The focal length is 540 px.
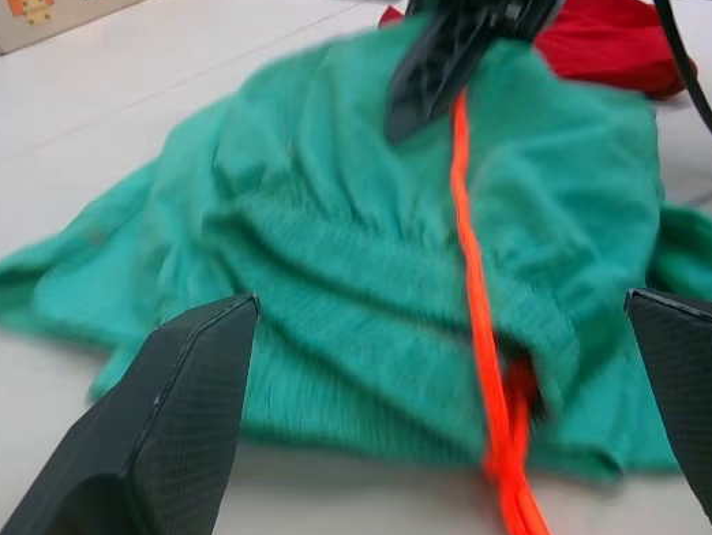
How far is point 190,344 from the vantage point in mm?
73

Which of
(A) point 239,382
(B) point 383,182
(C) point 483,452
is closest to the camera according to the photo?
(A) point 239,382

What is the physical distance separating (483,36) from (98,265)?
7.04 inches

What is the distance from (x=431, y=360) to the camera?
0.478 feet

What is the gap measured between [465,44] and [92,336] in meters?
0.182

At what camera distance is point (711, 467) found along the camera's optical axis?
0.239 ft

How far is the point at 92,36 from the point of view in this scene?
52.4 cm

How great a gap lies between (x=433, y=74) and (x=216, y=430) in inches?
6.54

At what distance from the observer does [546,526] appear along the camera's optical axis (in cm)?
13.9

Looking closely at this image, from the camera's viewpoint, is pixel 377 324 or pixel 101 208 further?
pixel 101 208

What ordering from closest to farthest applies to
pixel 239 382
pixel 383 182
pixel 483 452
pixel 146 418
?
pixel 146 418
pixel 239 382
pixel 483 452
pixel 383 182

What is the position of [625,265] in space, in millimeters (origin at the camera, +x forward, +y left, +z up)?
(164, -84, 1)

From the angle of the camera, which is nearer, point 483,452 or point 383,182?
point 483,452

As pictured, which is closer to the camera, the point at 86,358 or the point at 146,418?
the point at 146,418

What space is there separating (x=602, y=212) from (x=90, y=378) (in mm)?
183

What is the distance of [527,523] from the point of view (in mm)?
133

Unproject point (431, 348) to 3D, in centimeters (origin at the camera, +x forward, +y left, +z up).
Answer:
(14.7, -2.1, -2.2)

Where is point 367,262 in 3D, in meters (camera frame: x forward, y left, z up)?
(0.161, -0.003, 0.001)

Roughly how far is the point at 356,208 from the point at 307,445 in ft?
0.245

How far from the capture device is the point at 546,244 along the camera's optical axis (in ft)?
0.529

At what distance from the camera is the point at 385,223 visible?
0.562 ft

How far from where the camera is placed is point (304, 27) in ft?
1.817

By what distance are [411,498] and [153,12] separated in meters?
0.589
